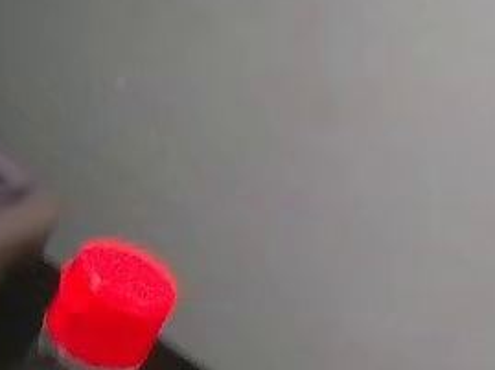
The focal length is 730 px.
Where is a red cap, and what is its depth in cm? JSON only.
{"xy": [113, 306], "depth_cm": 18.2}
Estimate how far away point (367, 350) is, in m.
0.791
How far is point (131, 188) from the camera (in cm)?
79.0
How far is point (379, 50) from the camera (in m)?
0.686
